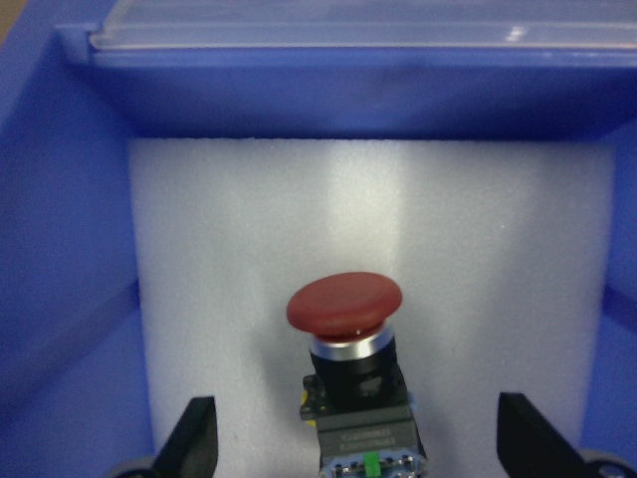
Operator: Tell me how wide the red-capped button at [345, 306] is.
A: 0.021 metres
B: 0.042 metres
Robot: B: 0.042 metres
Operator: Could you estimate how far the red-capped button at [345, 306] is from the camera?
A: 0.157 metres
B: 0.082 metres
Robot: A: 0.157 metres
